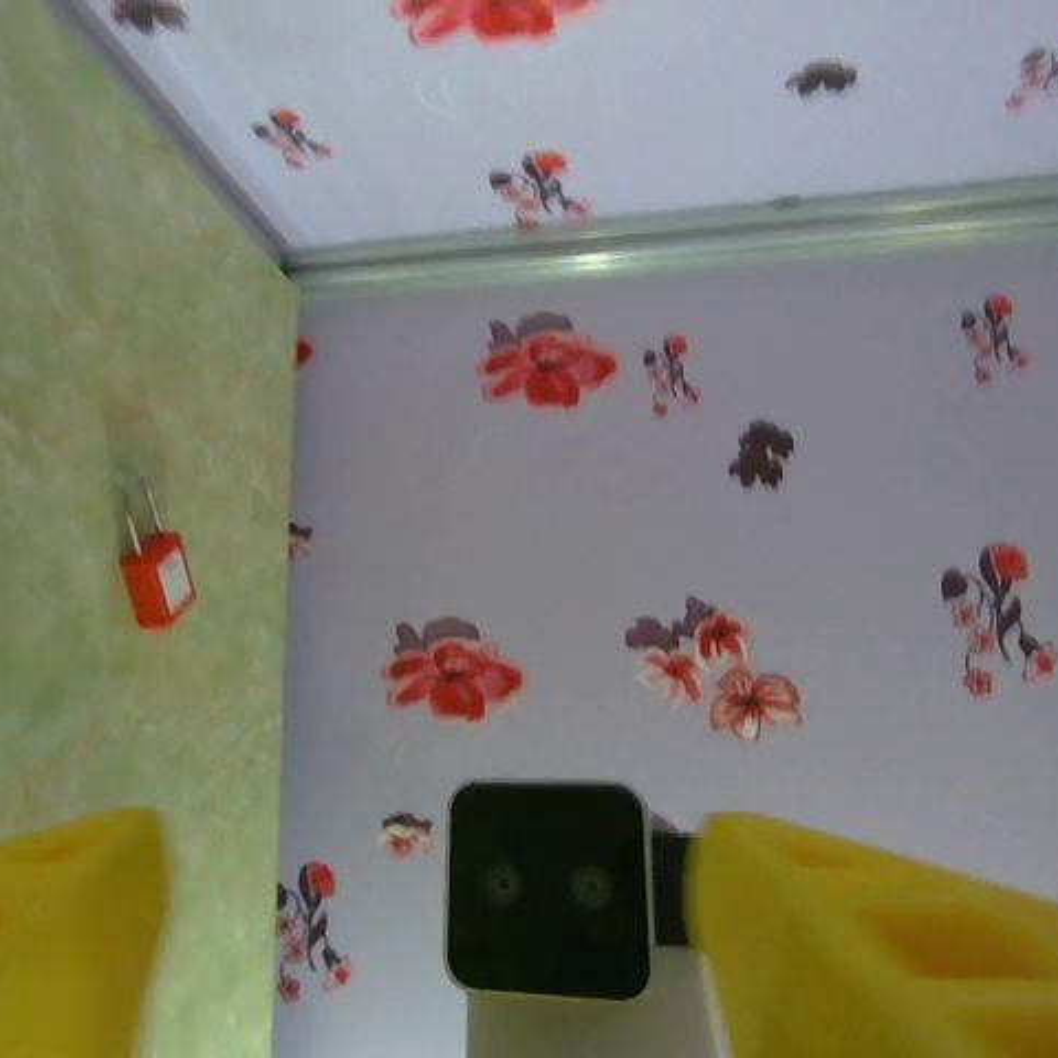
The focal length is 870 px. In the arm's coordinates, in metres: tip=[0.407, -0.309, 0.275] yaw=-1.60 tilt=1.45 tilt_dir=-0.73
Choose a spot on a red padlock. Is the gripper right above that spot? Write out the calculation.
Red padlock: pixel (155, 578)
Spot straight below the gripper: left of the picture
Offset right in the picture ≈ 0.331 m
Offset up in the picture ≈ 0.134 m
Picture right, in the arm's axes = (cos(yaw), sin(yaw)) = (cos(-1.60), sin(-1.60)) = (-0.029, -1.000)
Picture up, in the arm's axes = (-sin(yaw), cos(yaw)) = (1.000, -0.029)
Move = offset right × picture right + offset up × picture up = 0.331 × (-0.029, -1.000) + 0.134 × (1.000, -0.029) = (0.124, -0.335) m
New position = tip + move = (0.407, -0.309) + (0.124, -0.335) = (0.531, -0.644) m
Distance to move = √(0.124² + (-0.335)²) = 0.357 m
Lined up (within 0.02 m)? 0.357 ≥ 0.02, so no
